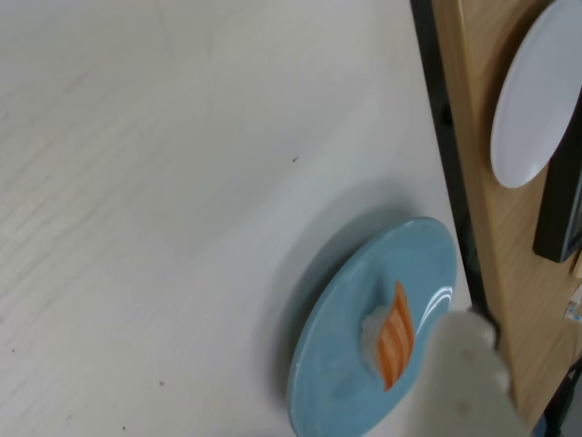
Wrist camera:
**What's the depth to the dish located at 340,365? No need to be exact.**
I'd say 11 inches.

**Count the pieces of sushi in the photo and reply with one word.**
one

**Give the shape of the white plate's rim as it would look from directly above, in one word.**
round

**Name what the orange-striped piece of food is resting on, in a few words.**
on a blue plate

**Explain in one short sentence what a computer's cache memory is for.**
It keeps frequently used data close to the processor so it can be reached faster.

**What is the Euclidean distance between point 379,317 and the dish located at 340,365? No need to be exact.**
I'd say 2 inches.

